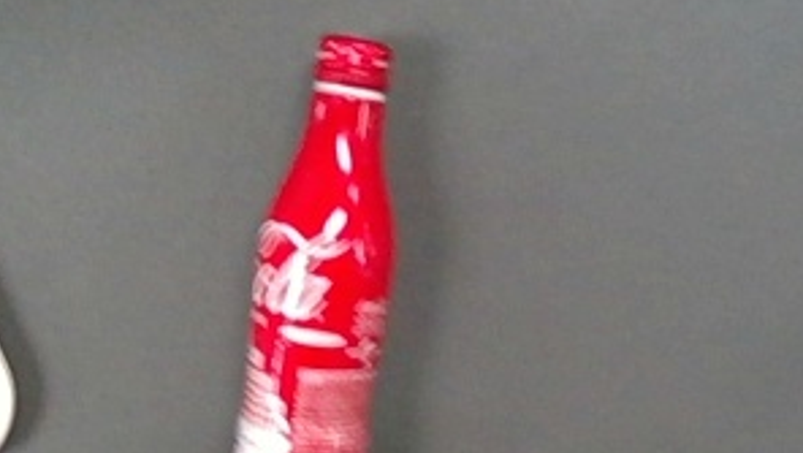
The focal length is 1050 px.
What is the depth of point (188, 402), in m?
0.44
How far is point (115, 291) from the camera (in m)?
0.43
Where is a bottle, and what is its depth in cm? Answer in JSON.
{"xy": [324, 253], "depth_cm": 37.9}
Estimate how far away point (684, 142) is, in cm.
41.8
